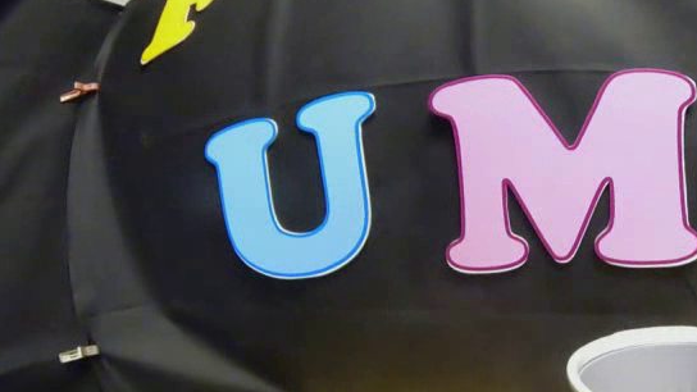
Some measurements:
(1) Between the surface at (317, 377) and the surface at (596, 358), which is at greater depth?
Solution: The surface at (317, 377) sits farther back.
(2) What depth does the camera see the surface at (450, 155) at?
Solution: 53.2 centimetres from the camera.
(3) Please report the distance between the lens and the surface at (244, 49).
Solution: Roughly 74.0 centimetres from the viewpoint.
